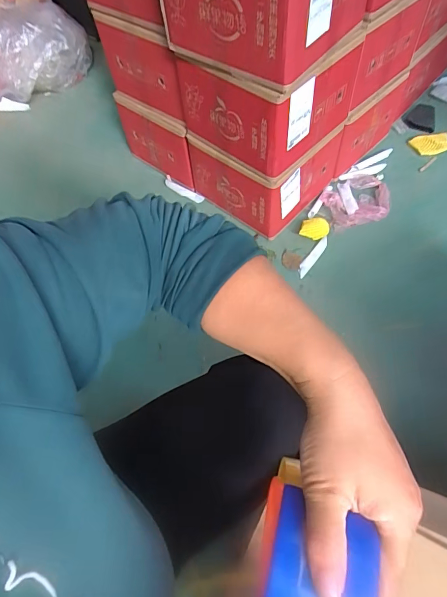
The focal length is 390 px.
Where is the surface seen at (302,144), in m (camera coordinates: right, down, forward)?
(0.178, -0.347, 0.876)

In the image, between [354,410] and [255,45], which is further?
[255,45]

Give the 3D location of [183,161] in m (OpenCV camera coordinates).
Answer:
(-0.114, -0.390, 1.110)

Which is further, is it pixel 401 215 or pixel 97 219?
pixel 401 215

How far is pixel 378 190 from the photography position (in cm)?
112.5

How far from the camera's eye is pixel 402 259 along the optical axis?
1052 mm

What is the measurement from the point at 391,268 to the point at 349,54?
528 millimetres

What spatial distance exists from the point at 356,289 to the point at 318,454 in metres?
0.90

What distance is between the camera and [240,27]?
0.64 m

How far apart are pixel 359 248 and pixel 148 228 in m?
0.89

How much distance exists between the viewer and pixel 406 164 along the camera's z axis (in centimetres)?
119.1

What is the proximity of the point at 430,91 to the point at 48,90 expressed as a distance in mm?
1436

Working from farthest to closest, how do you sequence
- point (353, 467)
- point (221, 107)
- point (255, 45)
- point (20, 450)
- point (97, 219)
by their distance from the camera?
point (221, 107) > point (255, 45) > point (97, 219) > point (353, 467) > point (20, 450)

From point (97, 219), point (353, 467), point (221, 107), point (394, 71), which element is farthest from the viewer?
point (394, 71)

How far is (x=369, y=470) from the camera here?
0.22m

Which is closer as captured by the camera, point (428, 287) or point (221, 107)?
point (221, 107)

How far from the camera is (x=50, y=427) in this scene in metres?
0.20

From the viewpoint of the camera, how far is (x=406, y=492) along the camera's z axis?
0.713 feet

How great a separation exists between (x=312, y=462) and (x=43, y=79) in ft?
5.82

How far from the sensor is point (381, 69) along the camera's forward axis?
0.94m

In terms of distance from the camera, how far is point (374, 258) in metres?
1.06

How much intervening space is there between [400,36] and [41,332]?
1.08m

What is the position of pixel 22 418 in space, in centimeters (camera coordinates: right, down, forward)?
(-9.8, 5.8, 18.9)
